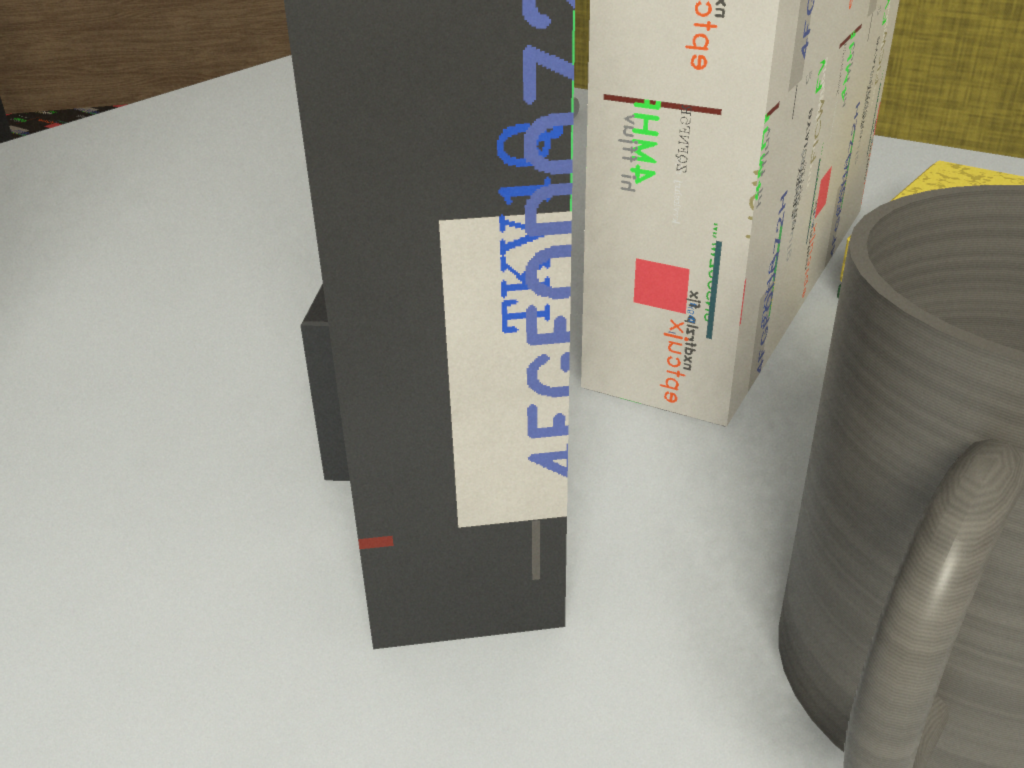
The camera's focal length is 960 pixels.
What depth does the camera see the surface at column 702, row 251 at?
0.27 m
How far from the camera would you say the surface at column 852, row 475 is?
0.17 m
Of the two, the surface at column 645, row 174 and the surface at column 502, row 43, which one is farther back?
the surface at column 645, row 174
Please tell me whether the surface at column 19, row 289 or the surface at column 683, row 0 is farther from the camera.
the surface at column 19, row 289
